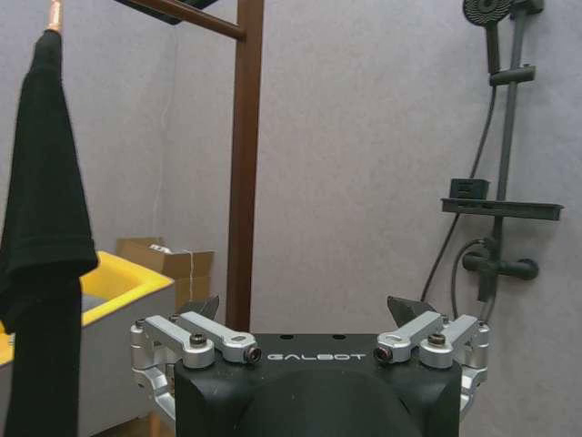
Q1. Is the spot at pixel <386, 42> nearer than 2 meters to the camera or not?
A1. yes

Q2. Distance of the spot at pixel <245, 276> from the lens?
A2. Maybe 706 millimeters.

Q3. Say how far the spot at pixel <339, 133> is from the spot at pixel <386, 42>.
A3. Just about 360 millimeters.

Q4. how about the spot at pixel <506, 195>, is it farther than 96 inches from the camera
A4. no

